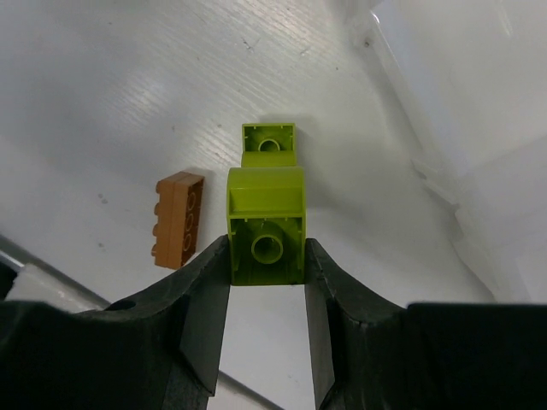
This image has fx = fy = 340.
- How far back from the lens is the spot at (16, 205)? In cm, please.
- Maybe 27.3 centimeters.
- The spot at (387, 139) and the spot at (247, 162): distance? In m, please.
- Approximately 0.096 meters.
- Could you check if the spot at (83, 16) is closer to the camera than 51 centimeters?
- Yes.
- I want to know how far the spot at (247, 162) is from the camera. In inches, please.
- Depth: 7.7 inches.
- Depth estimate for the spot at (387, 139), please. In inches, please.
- 8.8 inches or so.
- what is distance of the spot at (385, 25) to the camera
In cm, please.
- Depth: 20.3 centimeters.
